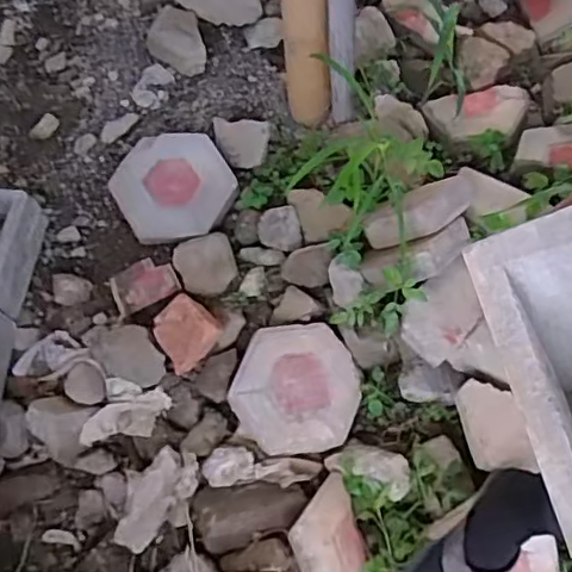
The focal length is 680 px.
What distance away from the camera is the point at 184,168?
47.43 inches

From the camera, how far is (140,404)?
1109mm

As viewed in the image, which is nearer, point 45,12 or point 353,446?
point 353,446

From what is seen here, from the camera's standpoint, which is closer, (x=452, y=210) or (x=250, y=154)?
(x=452, y=210)

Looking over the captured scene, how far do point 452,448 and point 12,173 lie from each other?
907 mm

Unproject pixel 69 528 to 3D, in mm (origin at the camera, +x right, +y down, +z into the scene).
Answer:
(-323, 363, 1068)

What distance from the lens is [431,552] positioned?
0.926 meters

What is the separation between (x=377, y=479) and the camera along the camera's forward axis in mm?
1011

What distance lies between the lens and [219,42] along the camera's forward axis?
1.356m

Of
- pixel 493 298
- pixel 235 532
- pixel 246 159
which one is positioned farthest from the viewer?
pixel 246 159

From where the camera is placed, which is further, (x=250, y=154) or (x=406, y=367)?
(x=250, y=154)

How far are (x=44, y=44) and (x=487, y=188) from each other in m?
0.918

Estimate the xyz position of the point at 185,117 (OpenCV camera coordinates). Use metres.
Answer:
(-0.187, -0.317, 1.269)

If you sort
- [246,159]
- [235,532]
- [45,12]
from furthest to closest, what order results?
[45,12], [246,159], [235,532]

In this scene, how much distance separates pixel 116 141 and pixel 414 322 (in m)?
0.645

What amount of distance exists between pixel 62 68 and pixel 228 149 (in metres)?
0.390

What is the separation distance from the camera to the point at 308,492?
3.475 feet

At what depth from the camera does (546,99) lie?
1.279m

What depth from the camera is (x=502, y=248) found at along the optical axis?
1.378 feet

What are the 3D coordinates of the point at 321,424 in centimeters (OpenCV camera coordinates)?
(5.7, 21.5, 107.0)

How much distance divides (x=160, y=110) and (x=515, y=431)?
842mm

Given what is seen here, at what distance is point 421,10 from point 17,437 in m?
1.100

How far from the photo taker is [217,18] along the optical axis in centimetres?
136.0
